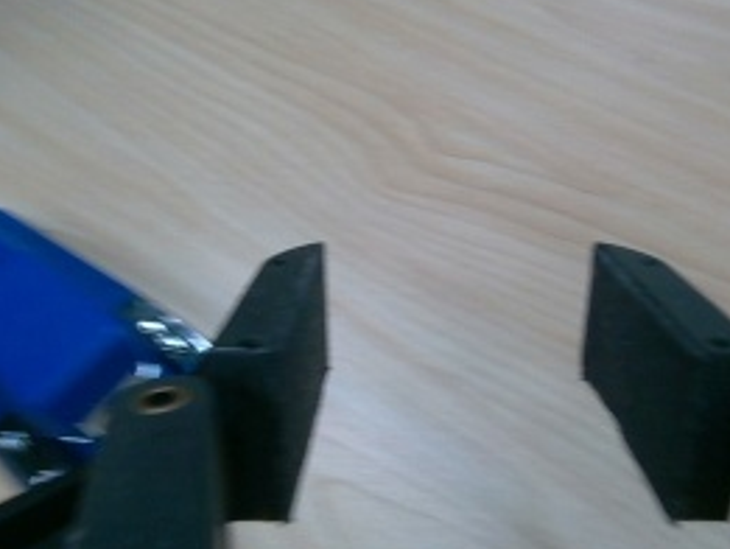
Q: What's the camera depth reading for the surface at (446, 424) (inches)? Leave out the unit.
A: 6.4
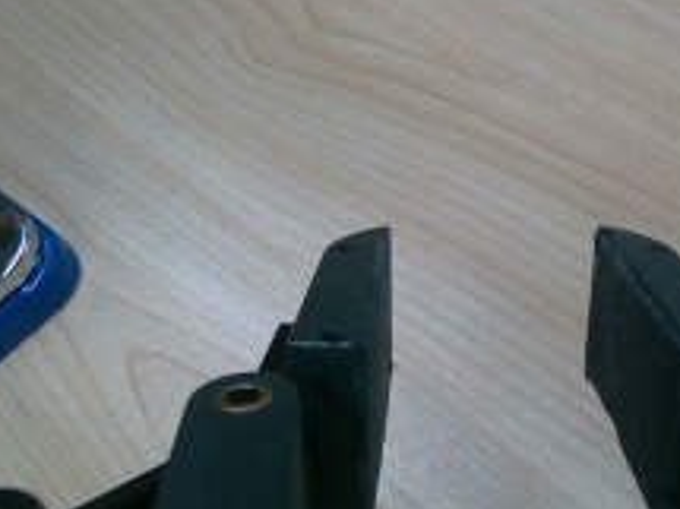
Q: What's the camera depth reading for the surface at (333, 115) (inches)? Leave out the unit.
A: 8.3
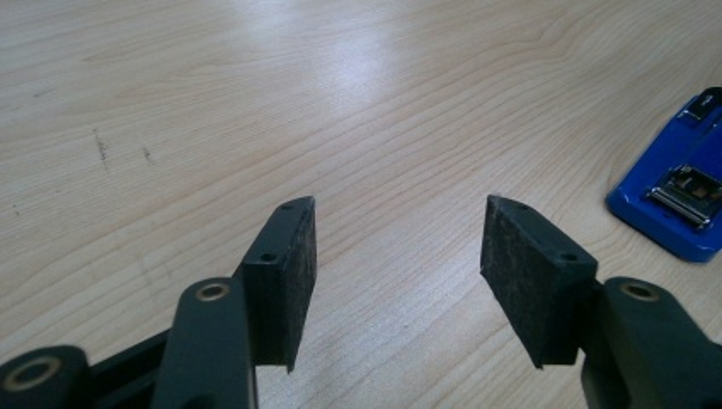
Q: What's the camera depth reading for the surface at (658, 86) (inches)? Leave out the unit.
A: 9.9
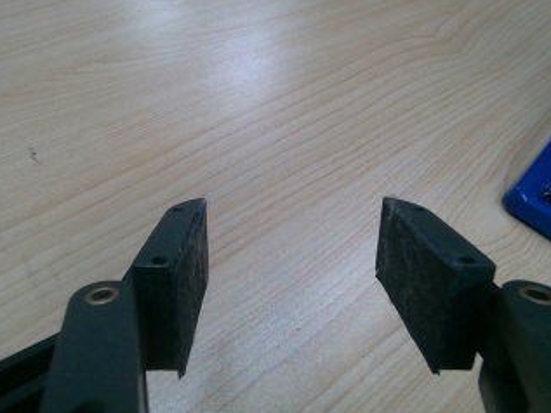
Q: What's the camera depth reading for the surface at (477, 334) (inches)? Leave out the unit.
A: 3.0
